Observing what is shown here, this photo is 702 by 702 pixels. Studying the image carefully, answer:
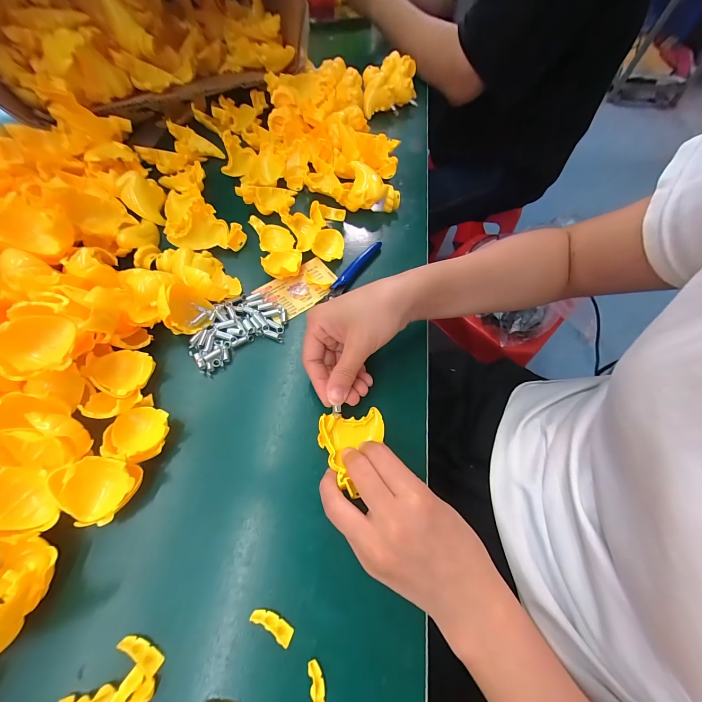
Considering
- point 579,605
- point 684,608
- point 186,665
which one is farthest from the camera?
point 579,605

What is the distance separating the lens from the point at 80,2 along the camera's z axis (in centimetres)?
40.0

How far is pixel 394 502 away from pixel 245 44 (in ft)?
2.113

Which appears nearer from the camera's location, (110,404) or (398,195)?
(110,404)

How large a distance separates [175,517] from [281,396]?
0.120 metres

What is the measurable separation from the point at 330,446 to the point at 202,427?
11.3cm

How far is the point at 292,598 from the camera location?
8.05 inches

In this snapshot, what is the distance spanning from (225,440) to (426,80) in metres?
0.717

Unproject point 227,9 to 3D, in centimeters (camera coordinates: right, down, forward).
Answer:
(-21.2, -58.4, 50.8)

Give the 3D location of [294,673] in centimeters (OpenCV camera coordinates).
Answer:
(-3.6, 20.4, 18.8)

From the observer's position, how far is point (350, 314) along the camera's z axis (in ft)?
0.775

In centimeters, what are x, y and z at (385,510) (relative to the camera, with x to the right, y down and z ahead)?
(2.1, 9.8, 18.2)

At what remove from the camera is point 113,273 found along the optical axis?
273mm

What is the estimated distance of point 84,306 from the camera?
225 mm

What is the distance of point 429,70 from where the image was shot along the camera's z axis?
533mm

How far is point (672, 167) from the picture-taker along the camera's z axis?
0.214m

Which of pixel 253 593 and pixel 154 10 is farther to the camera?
pixel 154 10

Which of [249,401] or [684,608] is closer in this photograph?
[684,608]

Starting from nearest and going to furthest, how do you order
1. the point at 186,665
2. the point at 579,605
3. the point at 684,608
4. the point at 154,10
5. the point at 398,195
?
the point at 684,608 → the point at 186,665 → the point at 579,605 → the point at 398,195 → the point at 154,10

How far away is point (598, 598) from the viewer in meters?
0.216

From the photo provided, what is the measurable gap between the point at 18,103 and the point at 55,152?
4.19 inches

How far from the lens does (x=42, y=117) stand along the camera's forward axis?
34.6cm

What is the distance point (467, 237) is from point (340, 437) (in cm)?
134.7
